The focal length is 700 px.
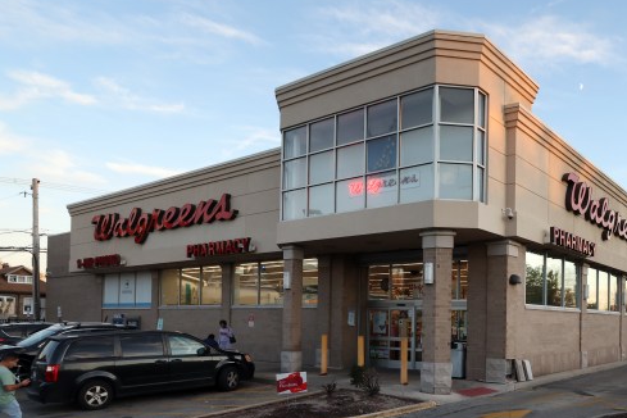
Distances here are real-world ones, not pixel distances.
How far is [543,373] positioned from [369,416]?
892 centimetres

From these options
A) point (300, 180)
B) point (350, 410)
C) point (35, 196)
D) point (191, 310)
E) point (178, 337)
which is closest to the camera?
point (350, 410)

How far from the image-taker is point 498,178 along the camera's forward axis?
18029mm

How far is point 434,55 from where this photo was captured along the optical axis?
16.9 m

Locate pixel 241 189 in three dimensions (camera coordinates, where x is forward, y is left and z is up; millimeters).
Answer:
(24691, 2518, 696)

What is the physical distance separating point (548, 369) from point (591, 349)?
15.4 ft

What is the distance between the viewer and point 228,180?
25309 mm

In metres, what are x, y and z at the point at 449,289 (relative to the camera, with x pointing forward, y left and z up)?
(16.63, -3.26, -1.92)

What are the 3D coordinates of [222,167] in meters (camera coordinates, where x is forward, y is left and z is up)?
(25.36, 3.27, 1.50)

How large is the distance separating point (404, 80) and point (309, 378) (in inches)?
341

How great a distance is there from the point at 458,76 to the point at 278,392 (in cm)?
868

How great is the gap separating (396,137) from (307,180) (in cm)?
337

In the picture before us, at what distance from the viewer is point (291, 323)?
66.5ft

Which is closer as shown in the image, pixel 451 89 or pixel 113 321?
pixel 451 89

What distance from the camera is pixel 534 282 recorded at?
20.3 m

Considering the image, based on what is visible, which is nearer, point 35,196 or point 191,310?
point 191,310

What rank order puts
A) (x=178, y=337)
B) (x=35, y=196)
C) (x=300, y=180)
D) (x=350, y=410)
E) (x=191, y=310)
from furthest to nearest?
(x=35, y=196) → (x=191, y=310) → (x=300, y=180) → (x=178, y=337) → (x=350, y=410)

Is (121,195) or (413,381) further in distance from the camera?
(121,195)

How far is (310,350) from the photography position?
22983 millimetres

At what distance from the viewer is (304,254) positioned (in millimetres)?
21568

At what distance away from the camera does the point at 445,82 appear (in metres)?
16.9

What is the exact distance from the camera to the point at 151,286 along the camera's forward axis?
98.9 ft

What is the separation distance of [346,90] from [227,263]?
10034 mm
